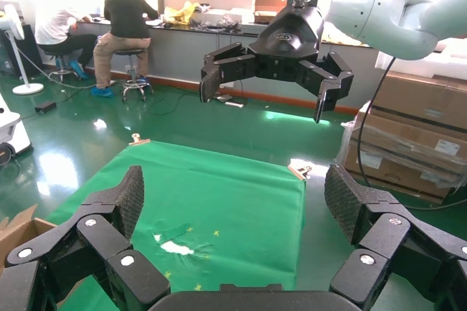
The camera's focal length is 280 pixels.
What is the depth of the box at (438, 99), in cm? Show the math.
Real span ~ 28.3 cm
Opposite edges: (431, 130), (444, 79)
Span in pixels = sqrt((444 - 431)**2 + (130 - 79)**2) = 53 px
Depth = focal length * real span / span in pixels = 280 * 28.3 / 53 = 149.5 cm
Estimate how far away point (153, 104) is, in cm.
318.9
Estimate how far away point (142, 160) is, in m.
0.881
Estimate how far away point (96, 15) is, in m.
3.724
